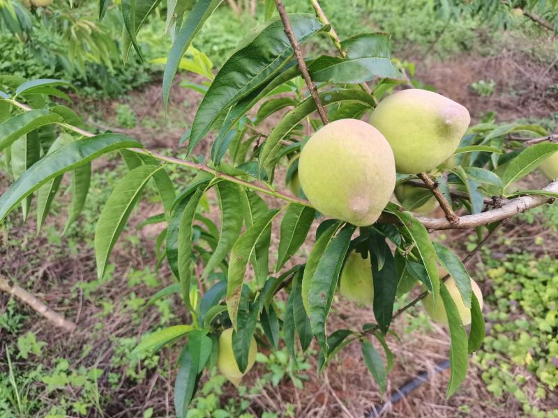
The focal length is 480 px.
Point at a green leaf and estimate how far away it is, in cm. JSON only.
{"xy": [250, 70], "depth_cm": 30.7}
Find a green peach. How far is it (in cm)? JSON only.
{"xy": [347, 171], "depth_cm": 30.0}
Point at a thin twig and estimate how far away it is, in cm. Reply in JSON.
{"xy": [440, 198], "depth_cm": 38.4}
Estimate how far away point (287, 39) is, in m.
0.309
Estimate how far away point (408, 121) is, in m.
0.333
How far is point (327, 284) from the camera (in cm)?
37.1
